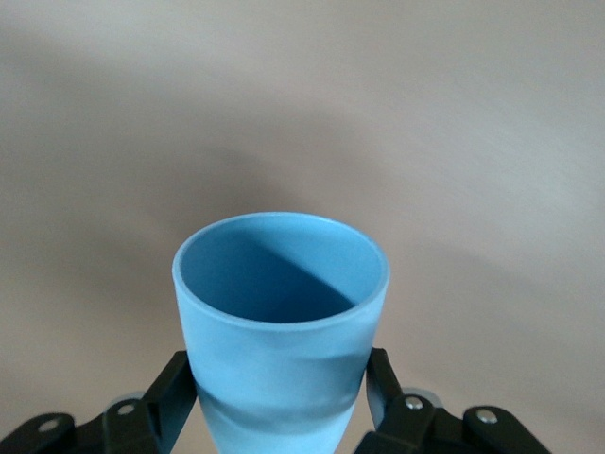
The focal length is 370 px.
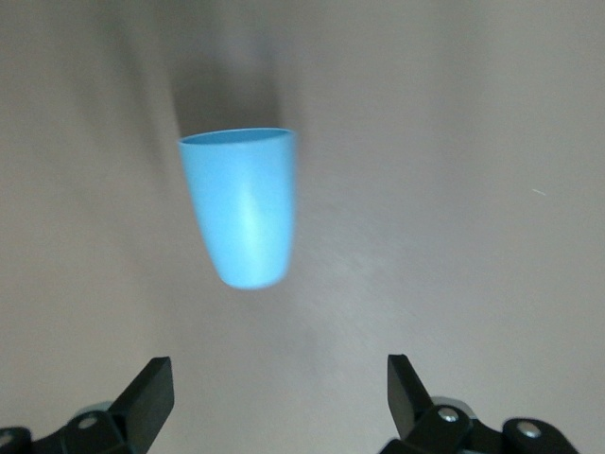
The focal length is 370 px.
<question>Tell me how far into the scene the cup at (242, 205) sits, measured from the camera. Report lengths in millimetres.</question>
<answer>About 219 millimetres</answer>
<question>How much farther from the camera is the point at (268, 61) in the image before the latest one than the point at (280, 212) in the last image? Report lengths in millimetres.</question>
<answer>76 millimetres</answer>
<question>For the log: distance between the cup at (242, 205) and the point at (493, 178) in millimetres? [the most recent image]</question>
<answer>About 213 millimetres</answer>
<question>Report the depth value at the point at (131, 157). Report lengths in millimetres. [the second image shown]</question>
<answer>About 280 millimetres</answer>
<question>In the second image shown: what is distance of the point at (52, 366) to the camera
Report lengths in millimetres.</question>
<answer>About 328 millimetres</answer>
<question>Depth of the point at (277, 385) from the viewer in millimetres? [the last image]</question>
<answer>About 349 millimetres</answer>
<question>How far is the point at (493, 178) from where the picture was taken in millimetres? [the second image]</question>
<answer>About 301 millimetres</answer>
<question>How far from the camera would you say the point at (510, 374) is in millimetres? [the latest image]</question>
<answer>About 362 millimetres</answer>
